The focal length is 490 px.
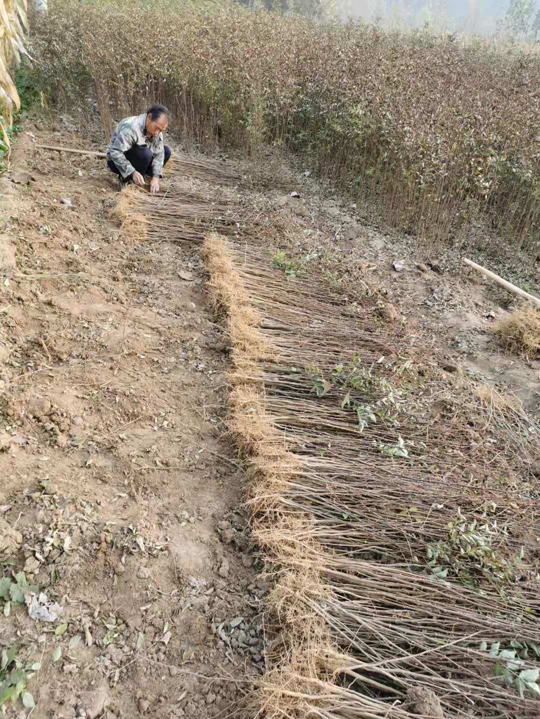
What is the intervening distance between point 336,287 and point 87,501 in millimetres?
2468

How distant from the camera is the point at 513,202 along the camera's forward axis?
4.93 meters

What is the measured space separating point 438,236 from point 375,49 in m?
4.48

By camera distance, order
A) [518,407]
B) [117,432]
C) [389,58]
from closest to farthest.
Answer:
[117,432]
[518,407]
[389,58]

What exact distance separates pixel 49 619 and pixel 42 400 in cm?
112

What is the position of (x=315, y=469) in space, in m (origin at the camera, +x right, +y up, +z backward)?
(0.23, -0.55, -2.45)

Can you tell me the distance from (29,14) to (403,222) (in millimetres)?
8157

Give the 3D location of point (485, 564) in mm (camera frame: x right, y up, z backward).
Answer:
(909, -867, -2078)

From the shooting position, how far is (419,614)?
190 cm

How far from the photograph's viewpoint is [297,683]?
1651 millimetres

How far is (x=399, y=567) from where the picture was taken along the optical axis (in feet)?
6.91

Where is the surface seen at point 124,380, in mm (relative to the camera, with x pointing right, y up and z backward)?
(-845, -121, -2861)

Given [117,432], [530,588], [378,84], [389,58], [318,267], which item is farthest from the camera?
[389,58]

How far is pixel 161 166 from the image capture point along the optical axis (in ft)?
16.1

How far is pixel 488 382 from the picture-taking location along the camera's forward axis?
3400mm

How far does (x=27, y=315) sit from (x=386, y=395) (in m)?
2.29

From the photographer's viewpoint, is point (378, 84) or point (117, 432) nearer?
point (117, 432)

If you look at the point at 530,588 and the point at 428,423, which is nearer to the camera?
the point at 530,588

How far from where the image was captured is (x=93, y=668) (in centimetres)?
172

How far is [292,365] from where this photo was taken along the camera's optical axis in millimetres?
3072

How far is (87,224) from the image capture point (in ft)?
14.0

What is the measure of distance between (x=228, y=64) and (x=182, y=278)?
364cm

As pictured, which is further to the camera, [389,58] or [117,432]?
[389,58]
